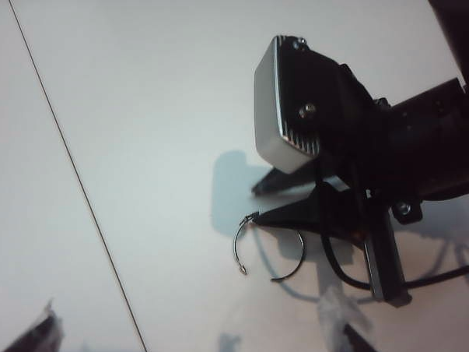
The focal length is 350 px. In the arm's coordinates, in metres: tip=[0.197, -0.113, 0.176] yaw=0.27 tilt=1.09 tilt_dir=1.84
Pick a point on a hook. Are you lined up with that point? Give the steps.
Hook: pixel (250, 217)
Spot straight below the gripper: below the picture
Error right in the picture ≈ 0.026 m
Error up in the picture ≈ 0.114 m
Picture right, in the arm's axes = (cos(yaw), sin(yaw)) = (cos(0.27), sin(0.27)) = (0.964, 0.267)
Picture up, in the arm's axes = (-sin(yaw), cos(yaw)) = (-0.267, 0.964)
Move = error right × picture right + error up × picture up = 0.026 × (0.964, 0.267) + 0.114 × (-0.267, 0.964) = (-0.005, 0.117) m
New position = tip + move = (0.197, -0.113) + (-0.005, 0.117) = (0.192, 0.004) m
Distance to move = √((-0.005)² + 0.117²) = 0.117 m
Lined up (within 0.02 m)? 0.117 ≥ 0.02, so no
